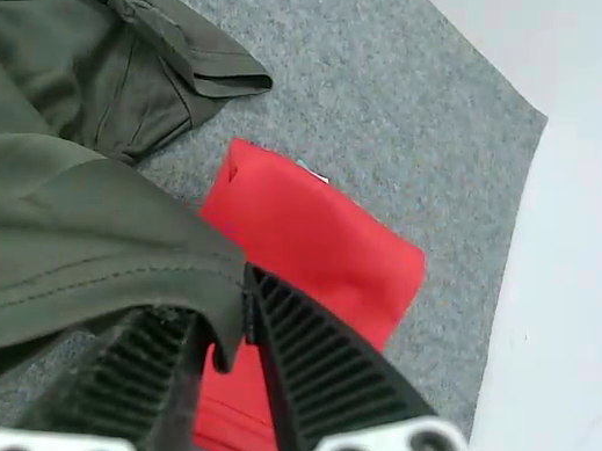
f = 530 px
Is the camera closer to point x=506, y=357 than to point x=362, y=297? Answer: No
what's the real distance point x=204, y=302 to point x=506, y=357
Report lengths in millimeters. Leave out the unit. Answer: 503
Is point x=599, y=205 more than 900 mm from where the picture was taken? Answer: No
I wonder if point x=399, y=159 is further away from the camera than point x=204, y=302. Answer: Yes
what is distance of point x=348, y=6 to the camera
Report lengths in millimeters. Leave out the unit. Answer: 458
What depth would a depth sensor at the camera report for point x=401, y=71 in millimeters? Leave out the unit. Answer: 497
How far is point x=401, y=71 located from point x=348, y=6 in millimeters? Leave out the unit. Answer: 81
